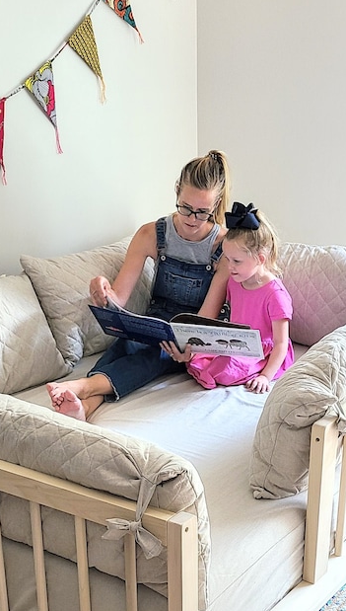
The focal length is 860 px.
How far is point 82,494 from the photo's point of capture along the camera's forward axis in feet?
4.75

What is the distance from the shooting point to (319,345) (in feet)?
6.40

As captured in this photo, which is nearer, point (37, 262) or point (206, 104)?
point (37, 262)

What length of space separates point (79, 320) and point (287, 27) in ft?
4.70

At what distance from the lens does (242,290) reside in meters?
2.47

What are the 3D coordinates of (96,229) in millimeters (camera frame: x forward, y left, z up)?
(3006, 269, 264)

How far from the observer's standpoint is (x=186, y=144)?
340 cm

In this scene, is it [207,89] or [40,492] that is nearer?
[40,492]

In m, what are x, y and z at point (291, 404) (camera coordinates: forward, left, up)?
(1.77, -0.24, -0.20)

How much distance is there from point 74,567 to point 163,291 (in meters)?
1.20

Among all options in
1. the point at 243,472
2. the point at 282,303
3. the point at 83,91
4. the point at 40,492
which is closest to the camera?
the point at 40,492

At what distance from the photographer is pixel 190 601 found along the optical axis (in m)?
1.40

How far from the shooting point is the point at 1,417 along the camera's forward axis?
5.24 ft

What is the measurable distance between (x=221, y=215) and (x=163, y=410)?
663 millimetres

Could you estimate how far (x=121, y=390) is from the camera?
236cm

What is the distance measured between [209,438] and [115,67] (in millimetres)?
1446

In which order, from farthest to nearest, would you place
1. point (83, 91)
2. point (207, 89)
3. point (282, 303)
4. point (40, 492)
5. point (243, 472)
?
point (207, 89), point (83, 91), point (282, 303), point (243, 472), point (40, 492)

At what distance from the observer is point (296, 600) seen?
179cm

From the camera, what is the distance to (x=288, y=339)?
2441 millimetres

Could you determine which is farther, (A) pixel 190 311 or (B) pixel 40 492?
(A) pixel 190 311

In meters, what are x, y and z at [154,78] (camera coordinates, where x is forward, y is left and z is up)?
(3.15, 0.07, 0.82)

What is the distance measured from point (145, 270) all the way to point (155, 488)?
55.1 inches

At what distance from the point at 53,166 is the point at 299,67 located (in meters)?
1.04
